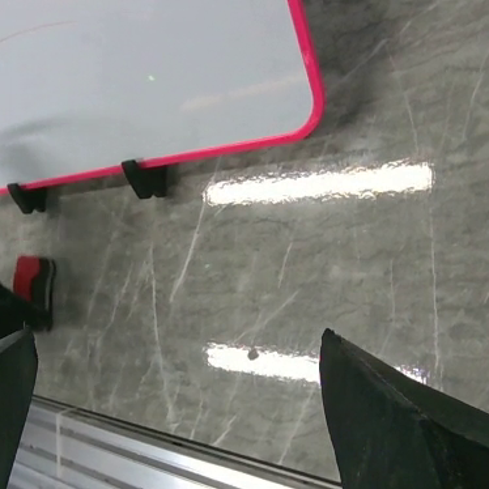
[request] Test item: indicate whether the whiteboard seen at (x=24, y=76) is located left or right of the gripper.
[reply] left
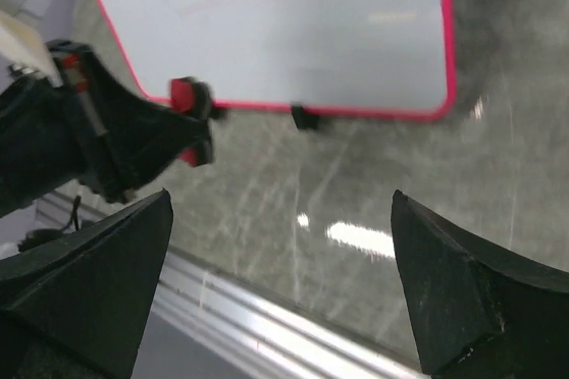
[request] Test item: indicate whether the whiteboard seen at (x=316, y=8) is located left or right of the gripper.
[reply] right
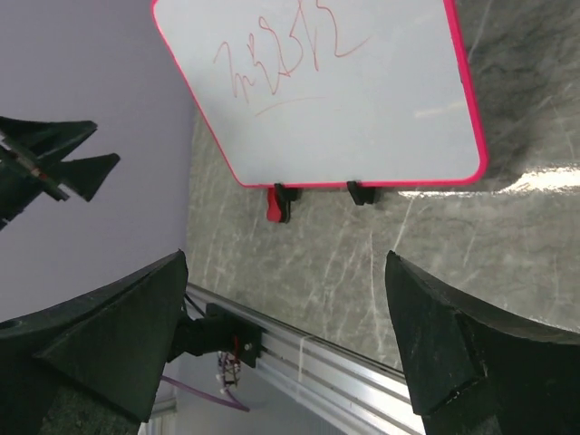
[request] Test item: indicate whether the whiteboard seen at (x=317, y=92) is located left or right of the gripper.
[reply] right
